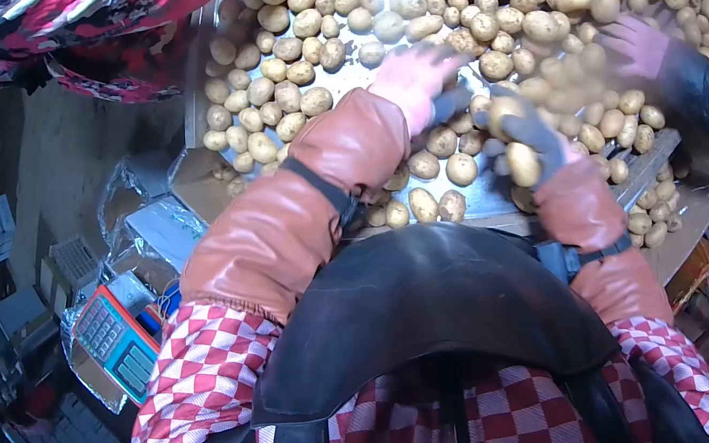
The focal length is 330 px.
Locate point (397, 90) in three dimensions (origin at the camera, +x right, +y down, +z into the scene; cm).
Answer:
(4.8, -15.3, 36.4)

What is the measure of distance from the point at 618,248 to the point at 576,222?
67 millimetres

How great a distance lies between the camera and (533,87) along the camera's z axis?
16.77 inches

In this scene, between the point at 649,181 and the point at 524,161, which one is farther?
the point at 649,181

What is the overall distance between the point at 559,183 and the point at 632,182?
0.261m

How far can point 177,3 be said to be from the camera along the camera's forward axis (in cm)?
26.0

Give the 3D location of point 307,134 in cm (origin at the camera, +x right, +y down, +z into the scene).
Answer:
(-5.1, -9.0, 33.6)

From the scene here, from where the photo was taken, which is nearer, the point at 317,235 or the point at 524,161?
the point at 317,235

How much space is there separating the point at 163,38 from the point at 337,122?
381 mm

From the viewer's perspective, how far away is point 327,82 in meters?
0.515

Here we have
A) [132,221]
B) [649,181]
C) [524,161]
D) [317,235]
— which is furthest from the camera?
[132,221]

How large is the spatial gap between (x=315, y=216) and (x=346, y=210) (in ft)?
0.203

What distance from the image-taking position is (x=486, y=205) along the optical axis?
21.12 inches

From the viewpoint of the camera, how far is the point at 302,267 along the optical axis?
0.304m

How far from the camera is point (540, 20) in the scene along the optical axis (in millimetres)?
355

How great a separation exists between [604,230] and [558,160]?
0.333 feet

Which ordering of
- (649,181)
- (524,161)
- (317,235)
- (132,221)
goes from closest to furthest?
(317,235) < (524,161) < (649,181) < (132,221)

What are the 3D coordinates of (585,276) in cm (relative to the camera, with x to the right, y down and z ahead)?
(25.9, 7.1, 30.7)

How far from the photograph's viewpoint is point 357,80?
505 millimetres

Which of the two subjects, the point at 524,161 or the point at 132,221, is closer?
the point at 524,161

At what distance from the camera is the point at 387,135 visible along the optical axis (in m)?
0.335

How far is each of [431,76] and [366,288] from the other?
0.258m

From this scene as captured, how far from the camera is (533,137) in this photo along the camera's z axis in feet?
1.089
